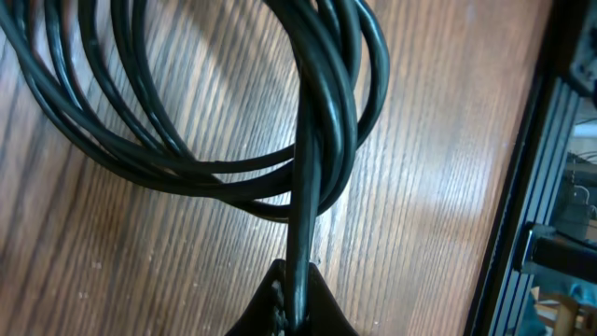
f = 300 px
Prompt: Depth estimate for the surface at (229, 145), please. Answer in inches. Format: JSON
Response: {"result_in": 5.7}

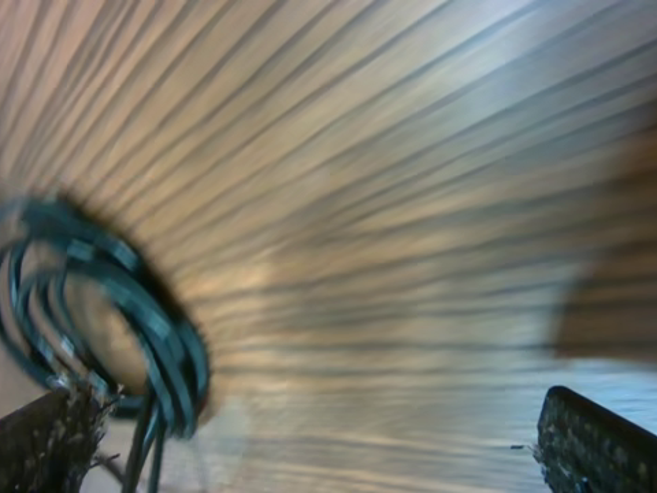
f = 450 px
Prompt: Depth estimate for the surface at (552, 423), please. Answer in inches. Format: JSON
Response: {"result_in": 3.6}

